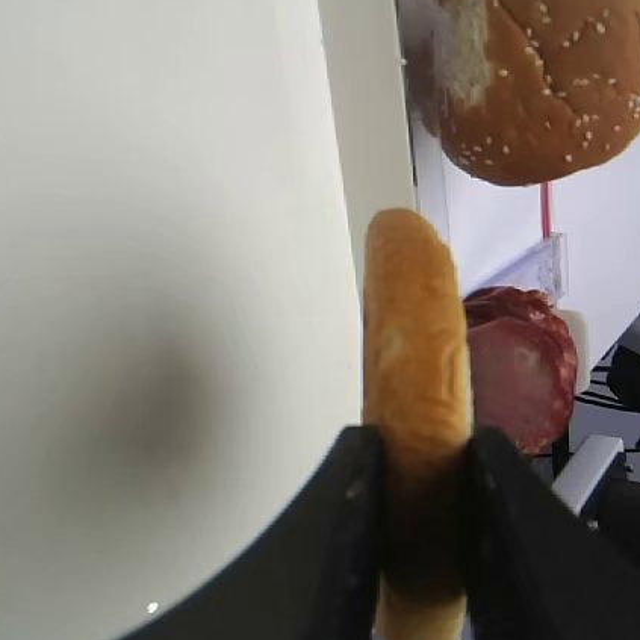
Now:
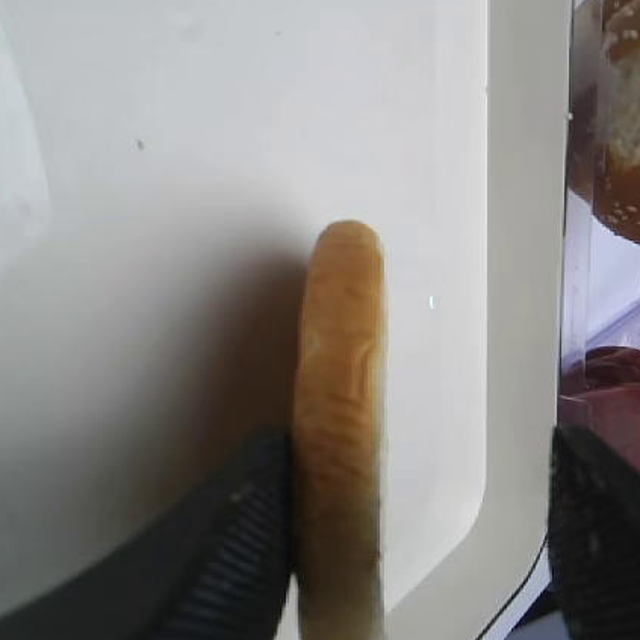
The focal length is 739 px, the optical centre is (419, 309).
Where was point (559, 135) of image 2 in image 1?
[395, 81]
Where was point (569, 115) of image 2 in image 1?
[403, 61]
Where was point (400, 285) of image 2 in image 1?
[244, 237]
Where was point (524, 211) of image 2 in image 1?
[373, 159]
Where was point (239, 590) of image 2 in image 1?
on the gripper
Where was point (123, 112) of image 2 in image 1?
out of view
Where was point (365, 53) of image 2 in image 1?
[169, 10]
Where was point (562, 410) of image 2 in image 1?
hidden
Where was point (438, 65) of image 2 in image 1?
[259, 20]
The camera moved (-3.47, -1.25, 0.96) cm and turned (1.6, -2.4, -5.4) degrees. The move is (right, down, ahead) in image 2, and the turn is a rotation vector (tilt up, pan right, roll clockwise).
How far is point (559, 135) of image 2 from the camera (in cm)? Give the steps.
Match in image 1: (395, 81)
Lens distortion: small
Corrected for the turn = (395, 81) rotated by (-1.6, 2.4, 5.4) degrees = (446, 104)
Disparity in x = 446 - 559 = -113 px
Pixels from centre = 446 - 419 = 27 px
Depth = (focal length * move right - pixels from centre * move ahead) / disparity = (739 * (-3.47) - 27 * 0.96) / (-113) = (-2564.33 - 25.92) / (-113) = -2590.25 / (-113) = 22.9 cm
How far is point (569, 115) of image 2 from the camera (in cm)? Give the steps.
Match in image 1: (403, 61)
Lens distortion: small
Corrected for the turn = (403, 61) rotated by (-1.6, 2.4, 5.4) degrees = (456, 85)
Disparity in x = 456 - 569 = -113 px
Pixels from centre = 456 - 419 = 37 px
Depth = (focal length * move right - pixels from centre * move ahead) / disparity = (739 * (-3.47) - 37 * 0.96) / (-113) = (-2564.33 - 35.52) / (-113) = -2599.85 / (-113) = 23.0 cm
